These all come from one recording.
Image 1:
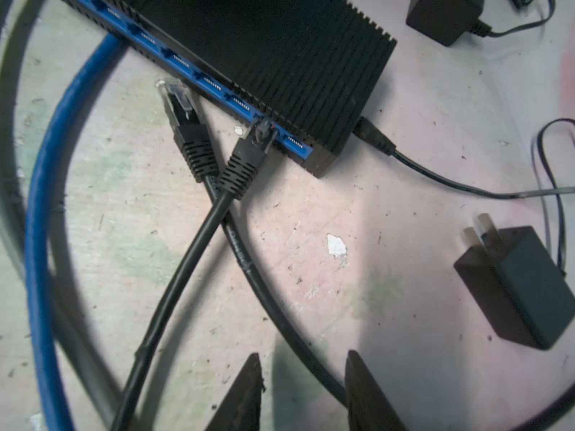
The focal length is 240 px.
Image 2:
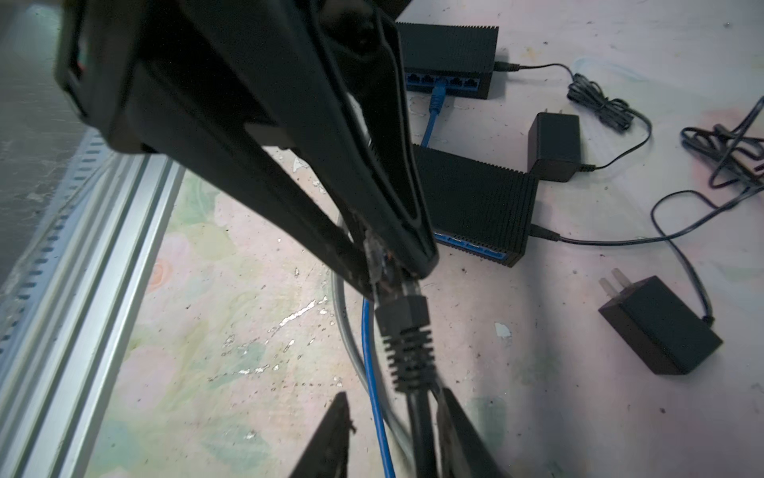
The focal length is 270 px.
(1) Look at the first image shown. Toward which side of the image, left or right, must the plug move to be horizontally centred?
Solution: Left
